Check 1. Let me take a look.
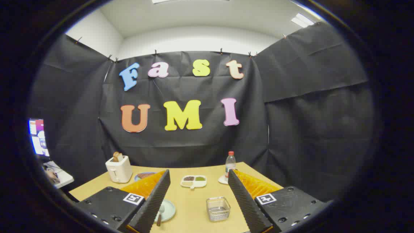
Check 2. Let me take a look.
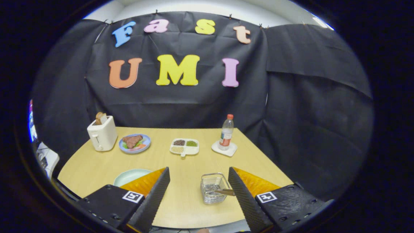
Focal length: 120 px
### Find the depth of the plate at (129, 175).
12.8 inches

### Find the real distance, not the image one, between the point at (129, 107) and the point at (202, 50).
32.8 inches

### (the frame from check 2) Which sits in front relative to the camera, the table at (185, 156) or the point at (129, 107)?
The table at (185, 156)

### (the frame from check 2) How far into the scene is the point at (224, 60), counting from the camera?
35.6 inches

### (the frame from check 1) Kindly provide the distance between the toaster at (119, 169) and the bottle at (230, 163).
25.8 inches

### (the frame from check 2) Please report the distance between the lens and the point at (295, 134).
28.9 inches

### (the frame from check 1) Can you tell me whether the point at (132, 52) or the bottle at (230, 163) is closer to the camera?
The bottle at (230, 163)

